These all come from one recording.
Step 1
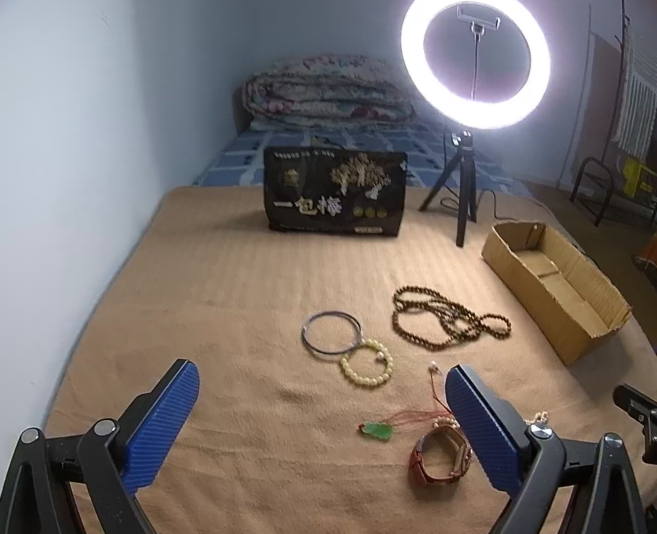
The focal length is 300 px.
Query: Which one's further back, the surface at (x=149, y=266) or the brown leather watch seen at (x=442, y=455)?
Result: surface at (x=149, y=266)
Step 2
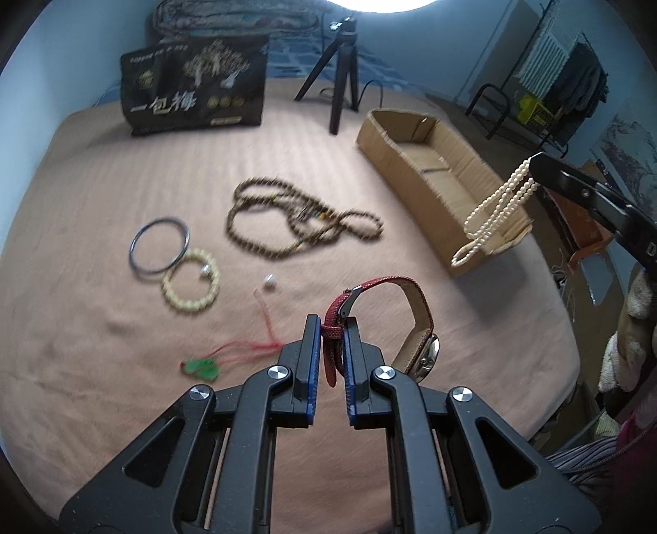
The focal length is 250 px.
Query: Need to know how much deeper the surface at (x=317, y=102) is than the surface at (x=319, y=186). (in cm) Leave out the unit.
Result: 12.3
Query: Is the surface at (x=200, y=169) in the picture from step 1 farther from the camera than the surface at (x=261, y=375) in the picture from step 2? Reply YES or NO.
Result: YES
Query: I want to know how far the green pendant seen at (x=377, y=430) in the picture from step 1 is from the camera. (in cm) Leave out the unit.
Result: 26.4
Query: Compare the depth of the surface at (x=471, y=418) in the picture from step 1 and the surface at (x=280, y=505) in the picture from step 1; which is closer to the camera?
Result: surface at (x=471, y=418) in the picture from step 1
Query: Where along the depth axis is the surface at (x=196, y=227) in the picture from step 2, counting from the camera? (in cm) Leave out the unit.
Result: 23.7
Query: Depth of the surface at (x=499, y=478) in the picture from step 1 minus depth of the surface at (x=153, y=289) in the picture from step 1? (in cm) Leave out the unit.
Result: -33.8
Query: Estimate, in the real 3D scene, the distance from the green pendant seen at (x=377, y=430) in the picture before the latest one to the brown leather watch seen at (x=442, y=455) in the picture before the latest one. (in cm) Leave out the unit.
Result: 7.1
